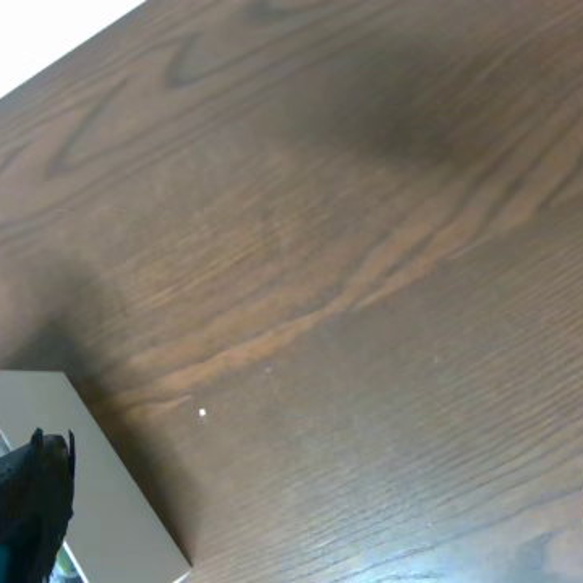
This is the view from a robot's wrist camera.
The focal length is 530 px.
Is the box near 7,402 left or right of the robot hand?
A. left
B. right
A. left
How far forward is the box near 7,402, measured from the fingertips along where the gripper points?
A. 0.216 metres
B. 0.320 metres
A. 0.216 metres
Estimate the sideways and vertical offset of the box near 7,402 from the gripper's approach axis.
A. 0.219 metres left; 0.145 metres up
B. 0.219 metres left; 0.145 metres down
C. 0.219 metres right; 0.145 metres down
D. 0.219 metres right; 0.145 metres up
B. 0.219 metres left; 0.145 metres down
